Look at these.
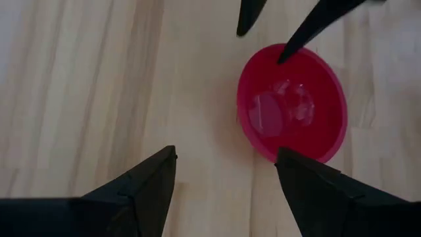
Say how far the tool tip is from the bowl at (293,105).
About 15.4 cm
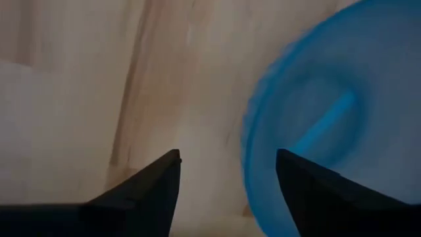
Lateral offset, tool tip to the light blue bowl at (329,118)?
Right 9.0 cm
